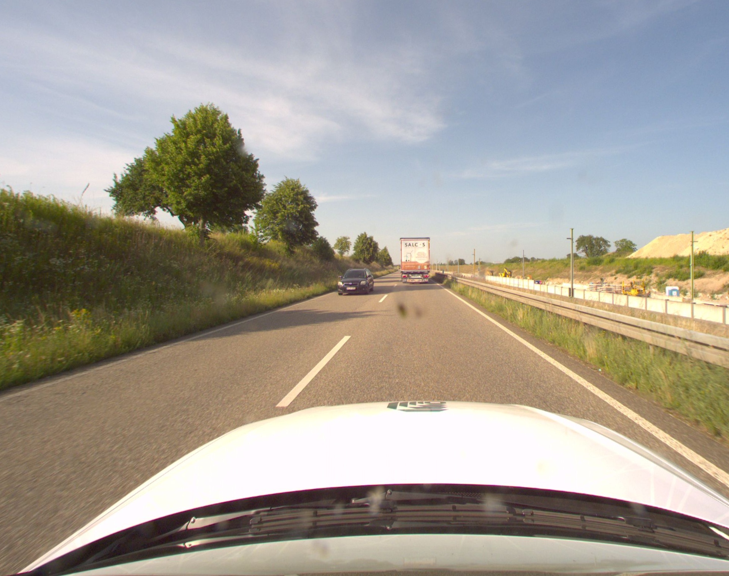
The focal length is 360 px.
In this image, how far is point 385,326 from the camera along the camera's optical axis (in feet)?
30.7

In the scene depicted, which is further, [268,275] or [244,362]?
[268,275]

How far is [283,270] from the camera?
93.9 ft

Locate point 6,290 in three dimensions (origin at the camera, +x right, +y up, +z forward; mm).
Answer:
(-8564, -11, 10007)

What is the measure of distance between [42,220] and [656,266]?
285 feet

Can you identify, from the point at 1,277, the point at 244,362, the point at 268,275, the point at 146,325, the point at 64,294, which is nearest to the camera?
the point at 244,362

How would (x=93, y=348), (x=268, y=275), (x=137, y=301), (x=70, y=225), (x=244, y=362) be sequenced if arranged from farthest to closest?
(x=268, y=275)
(x=70, y=225)
(x=137, y=301)
(x=93, y=348)
(x=244, y=362)

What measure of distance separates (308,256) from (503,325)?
117 feet

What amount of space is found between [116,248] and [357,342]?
12.3 meters

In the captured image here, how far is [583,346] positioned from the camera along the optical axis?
5.47 m

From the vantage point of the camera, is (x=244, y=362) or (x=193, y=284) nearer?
(x=244, y=362)

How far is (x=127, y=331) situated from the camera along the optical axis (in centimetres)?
805

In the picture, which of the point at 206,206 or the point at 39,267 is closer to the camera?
the point at 39,267

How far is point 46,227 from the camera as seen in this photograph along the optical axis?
13.6m

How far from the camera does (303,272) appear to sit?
30880 mm

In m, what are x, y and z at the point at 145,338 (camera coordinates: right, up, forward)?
(-4.50, -1.02, 8.32)

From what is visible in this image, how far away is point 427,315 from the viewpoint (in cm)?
1124

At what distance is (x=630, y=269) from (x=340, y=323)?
271ft

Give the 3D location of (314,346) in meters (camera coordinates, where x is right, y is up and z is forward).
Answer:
(-0.94, -1.12, 7.40)

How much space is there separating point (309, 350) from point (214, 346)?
89.6 inches

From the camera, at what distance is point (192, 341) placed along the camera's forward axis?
875 cm

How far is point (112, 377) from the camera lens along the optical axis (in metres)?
6.03

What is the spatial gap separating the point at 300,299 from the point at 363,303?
3.78 m
